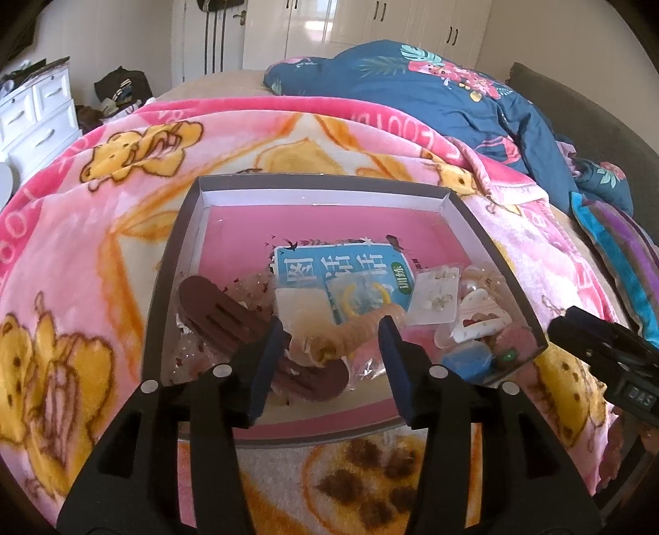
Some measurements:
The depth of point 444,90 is 38.9 centimetres.
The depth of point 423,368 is 8.0 centimetres.
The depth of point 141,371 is 10.0 centimetres.
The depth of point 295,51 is 171.9 centimetres.
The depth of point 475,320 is 17.7 centimetres.
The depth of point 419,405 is 6.5 centimetres.
